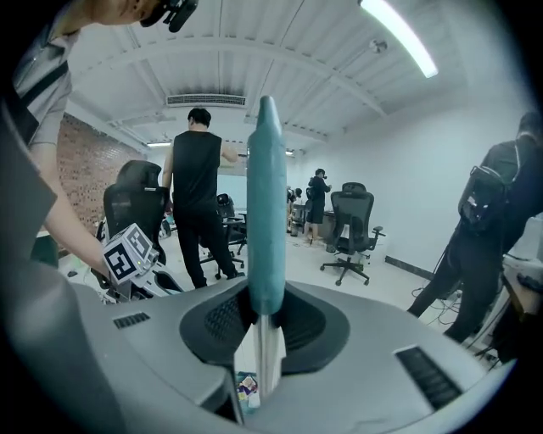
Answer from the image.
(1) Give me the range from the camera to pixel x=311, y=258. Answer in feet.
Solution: 6.7
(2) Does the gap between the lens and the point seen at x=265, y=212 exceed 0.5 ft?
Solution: No
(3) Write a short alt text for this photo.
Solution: A fisheye view from a gripper holding a long teal object upright in a white room with several people and office chairs.
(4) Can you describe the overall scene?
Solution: This is a bright indoor workspace with white walls, a white beamed ceiling and a brick-patterned wall on the left. Several people in mostly dark clothes are standing around, with black office chairs among them. In the foreground, a grey gripper with black pads has a long teal object standing up between its jaws.
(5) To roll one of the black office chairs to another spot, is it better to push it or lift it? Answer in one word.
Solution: Push
